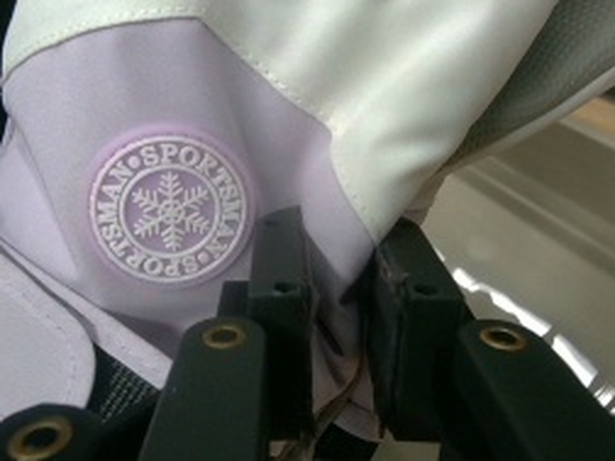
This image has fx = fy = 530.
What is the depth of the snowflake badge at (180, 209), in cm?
8.8
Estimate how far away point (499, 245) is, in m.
0.279
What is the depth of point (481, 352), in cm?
6.6
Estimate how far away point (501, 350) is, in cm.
6.6
